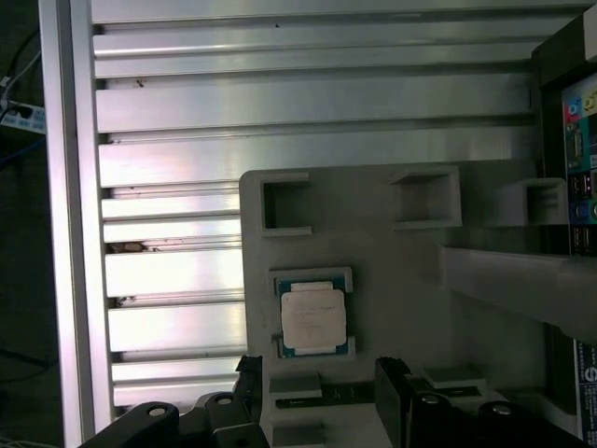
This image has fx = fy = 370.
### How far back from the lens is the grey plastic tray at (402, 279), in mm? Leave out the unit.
265

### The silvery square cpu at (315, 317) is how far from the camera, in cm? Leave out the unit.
24.9

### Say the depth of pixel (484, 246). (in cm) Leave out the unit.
26.7

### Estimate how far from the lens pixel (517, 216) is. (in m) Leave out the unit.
0.233

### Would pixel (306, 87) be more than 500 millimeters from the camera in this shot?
no

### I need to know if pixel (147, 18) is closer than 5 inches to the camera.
no

